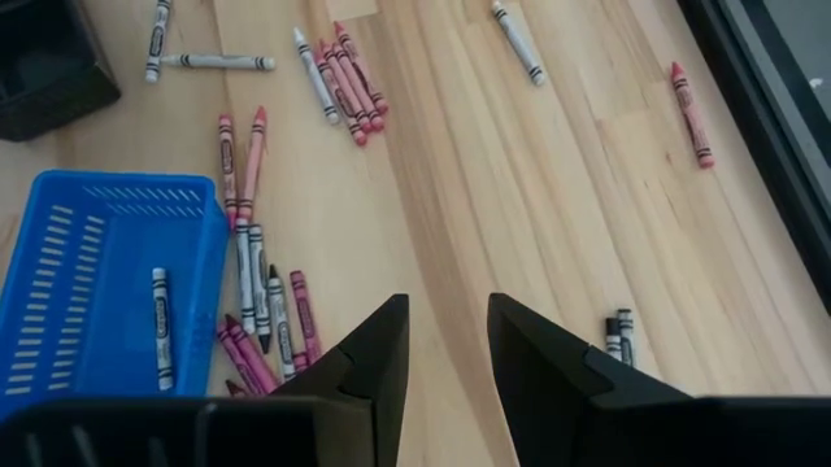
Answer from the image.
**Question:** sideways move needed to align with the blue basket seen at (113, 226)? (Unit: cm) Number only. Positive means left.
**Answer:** +22.9

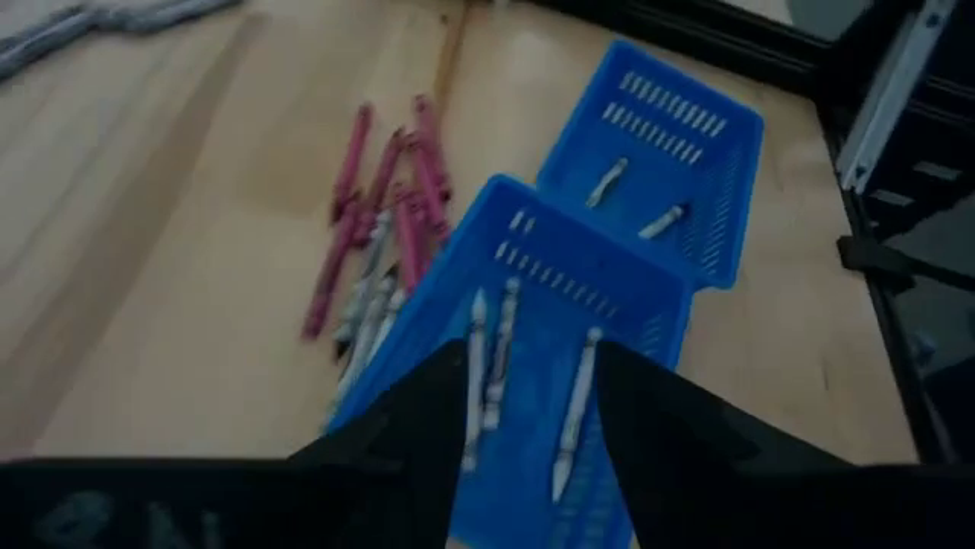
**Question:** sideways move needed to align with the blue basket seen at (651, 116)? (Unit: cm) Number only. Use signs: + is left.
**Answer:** -10.2

